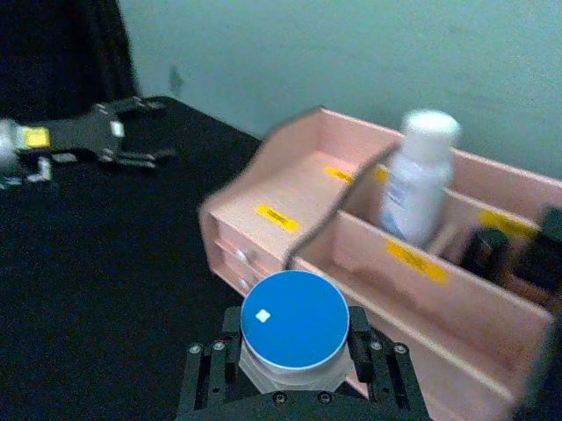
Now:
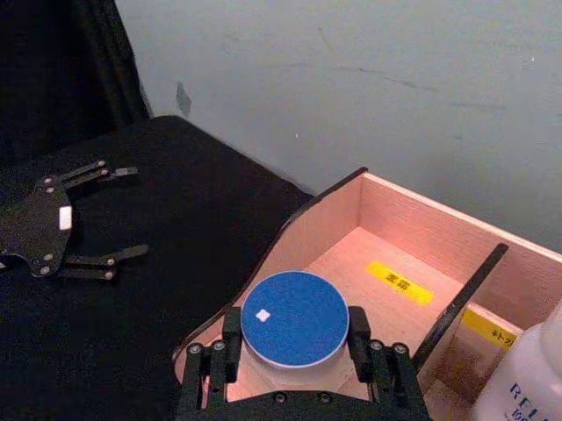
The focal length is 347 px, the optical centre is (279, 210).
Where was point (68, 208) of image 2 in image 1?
[118, 123]
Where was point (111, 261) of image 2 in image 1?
[151, 159]
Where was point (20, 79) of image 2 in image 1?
[30, 58]
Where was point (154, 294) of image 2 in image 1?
[166, 211]
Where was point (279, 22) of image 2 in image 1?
[262, 14]
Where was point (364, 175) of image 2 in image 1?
[321, 109]
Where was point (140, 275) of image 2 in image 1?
[153, 201]
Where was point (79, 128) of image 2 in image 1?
[78, 106]
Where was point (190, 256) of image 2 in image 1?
[191, 188]
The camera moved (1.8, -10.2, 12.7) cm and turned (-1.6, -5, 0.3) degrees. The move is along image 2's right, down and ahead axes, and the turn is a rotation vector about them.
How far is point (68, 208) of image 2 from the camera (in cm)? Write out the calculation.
Same point in image 1: (118, 123)
Lens distortion: small
Corrected for the turn = (118, 123) rotated by (1.6, 5, -0.3) degrees = (152, 117)
Disparity in y = 117 - 208 = -91 px
Pixels from centre = 117 - 210 = -93 px
Depth = (focal length · move down - pixels from centre · move ahead) / disparity = (347 · (-10.2) - (-93) · 12.7) / (-91) = (-3539.4 - (-1181.1)) / (-91) = -2358.3 / (-91) = 25.9 cm
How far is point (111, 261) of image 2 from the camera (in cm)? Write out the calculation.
Same point in image 1: (151, 159)
Lens distortion: small
Corrected for the turn = (151, 159) rotated by (1.6, 5, -0.3) degrees = (184, 151)
Disparity in y = 151 - 261 = -110 px
Pixels from centre = 151 - 210 = -59 px
Depth = (focal length · move down - pixels from centre · move ahead) / disparity = (347 · (-10.2) - (-59) · 12.7) / (-110) = (-3539.4 - (-749.3)) / (-110) = -2790.1 / (-110) = 25.4 cm
